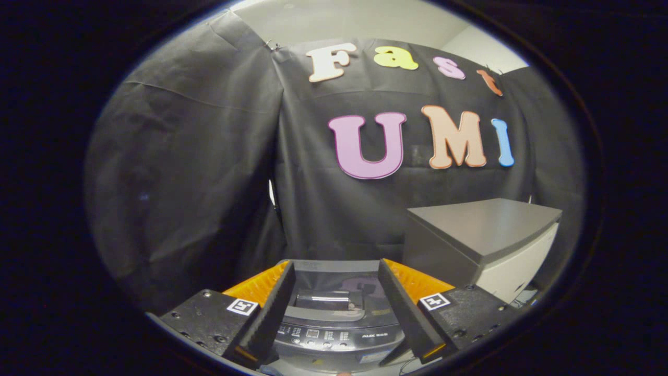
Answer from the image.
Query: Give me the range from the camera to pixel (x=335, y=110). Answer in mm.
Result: ~637 mm
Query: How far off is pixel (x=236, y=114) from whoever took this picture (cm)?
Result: ~38.3 cm
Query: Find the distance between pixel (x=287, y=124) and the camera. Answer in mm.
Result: ~632 mm
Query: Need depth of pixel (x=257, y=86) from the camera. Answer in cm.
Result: ~46.0 cm
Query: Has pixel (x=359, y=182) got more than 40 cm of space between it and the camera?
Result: yes
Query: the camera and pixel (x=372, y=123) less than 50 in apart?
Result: yes
